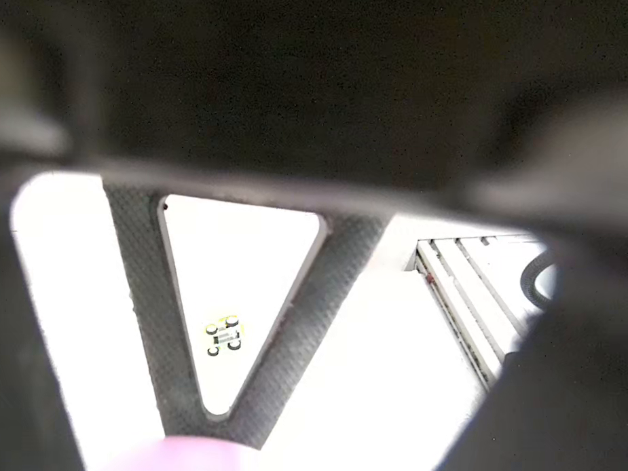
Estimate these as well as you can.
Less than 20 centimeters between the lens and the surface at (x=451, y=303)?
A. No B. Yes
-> A
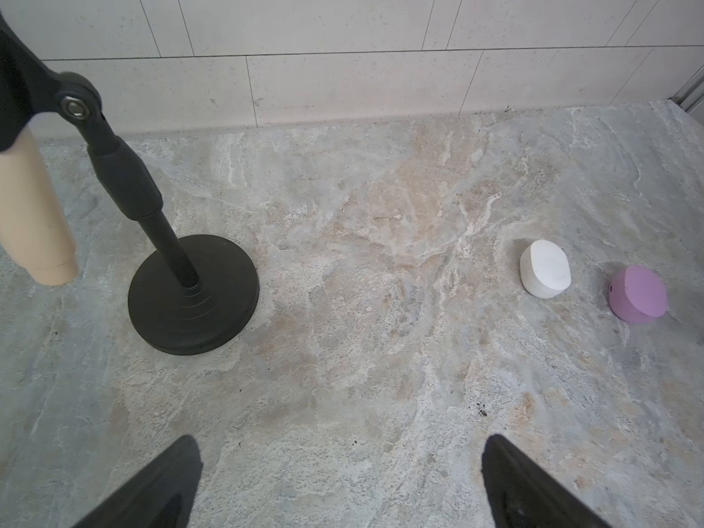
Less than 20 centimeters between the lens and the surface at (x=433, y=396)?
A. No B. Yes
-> A
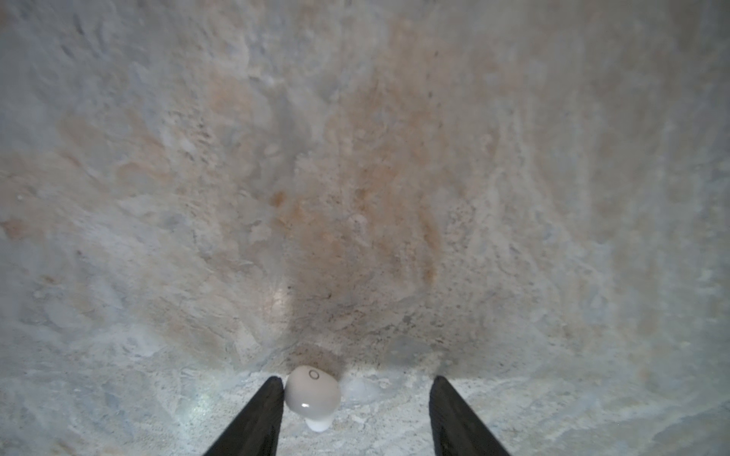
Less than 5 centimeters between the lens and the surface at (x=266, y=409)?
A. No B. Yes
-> A
